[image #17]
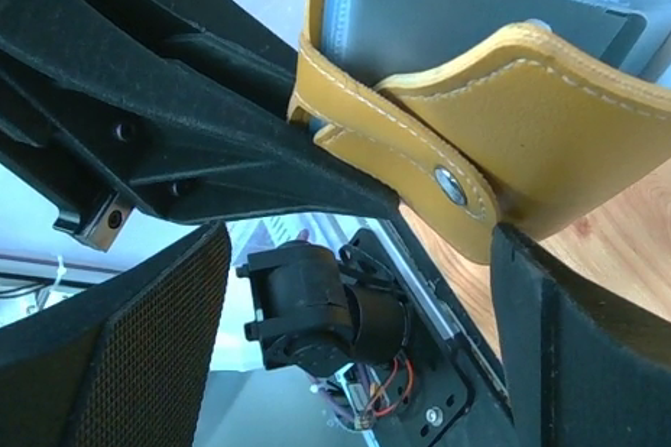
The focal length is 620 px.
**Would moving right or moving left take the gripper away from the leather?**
left

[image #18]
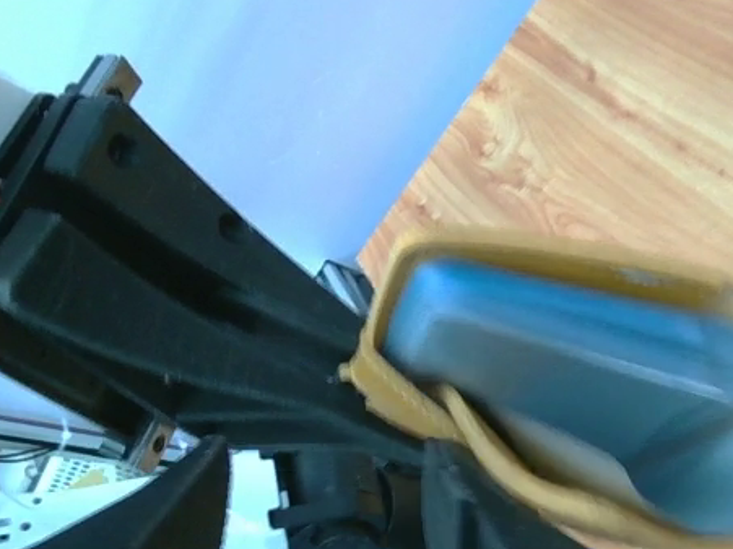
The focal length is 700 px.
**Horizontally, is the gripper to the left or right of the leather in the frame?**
left

